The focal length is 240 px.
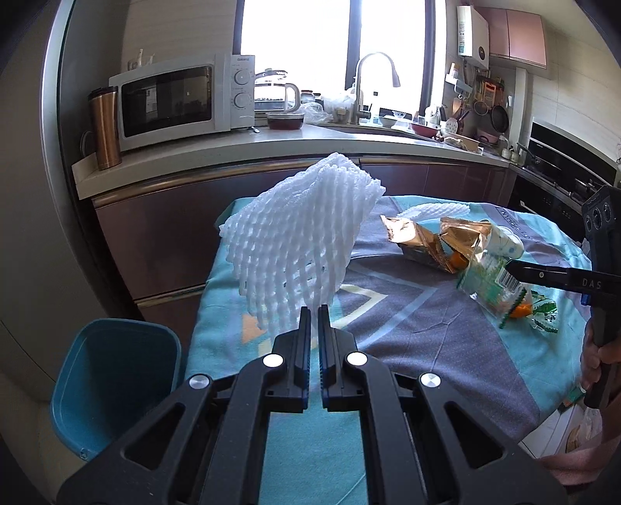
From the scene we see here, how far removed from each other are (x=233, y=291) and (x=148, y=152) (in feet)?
1.69

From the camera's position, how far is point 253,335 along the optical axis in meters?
0.19

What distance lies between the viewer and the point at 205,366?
159 millimetres

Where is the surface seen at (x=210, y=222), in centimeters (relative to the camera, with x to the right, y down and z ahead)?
(-24.6, -7.2, 54.1)

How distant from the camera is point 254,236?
13.9cm

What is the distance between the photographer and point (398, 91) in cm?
130.4

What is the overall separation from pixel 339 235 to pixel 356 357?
5.9cm

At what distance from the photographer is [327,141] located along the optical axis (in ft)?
1.86

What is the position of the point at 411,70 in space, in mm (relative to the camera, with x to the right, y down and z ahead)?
(716, -1310, 1241)

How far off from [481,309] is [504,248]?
5.81 inches

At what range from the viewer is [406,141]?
0.72 m

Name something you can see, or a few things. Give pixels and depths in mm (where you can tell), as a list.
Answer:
- counter (272, 144): 509 mm
- blue trash bin (113, 381)
- white foam fruit net (299, 241)
- microwave (175, 101): 480 mm
- table (408, 330): 201 mm

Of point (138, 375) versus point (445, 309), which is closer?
point (445, 309)

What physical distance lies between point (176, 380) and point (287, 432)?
13.3cm

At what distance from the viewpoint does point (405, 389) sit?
0.219 ft

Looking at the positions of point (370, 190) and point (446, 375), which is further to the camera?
point (446, 375)

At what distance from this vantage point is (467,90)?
1233mm
